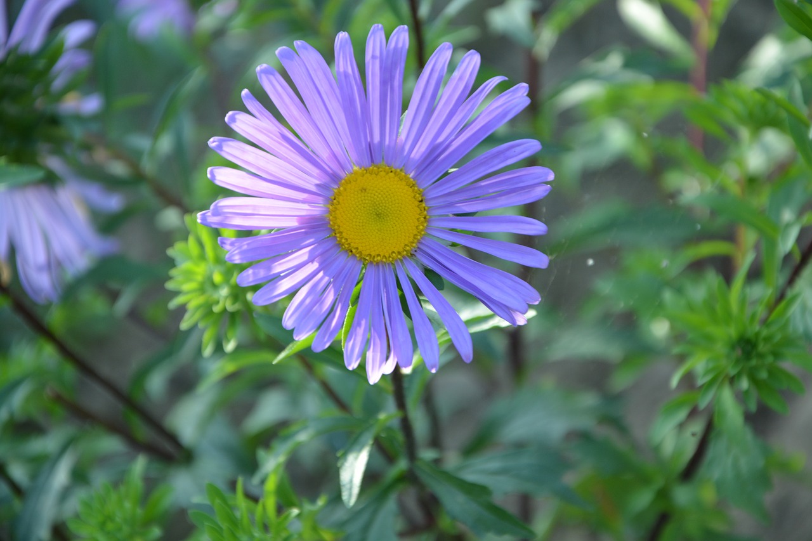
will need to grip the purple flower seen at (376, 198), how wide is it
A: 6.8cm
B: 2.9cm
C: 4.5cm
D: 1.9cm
C: 4.5cm
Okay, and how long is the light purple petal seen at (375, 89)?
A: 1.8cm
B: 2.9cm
A: 1.8cm
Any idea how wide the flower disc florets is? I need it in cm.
1.3cm
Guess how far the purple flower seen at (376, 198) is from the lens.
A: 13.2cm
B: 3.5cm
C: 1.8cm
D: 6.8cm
A: 13.2cm
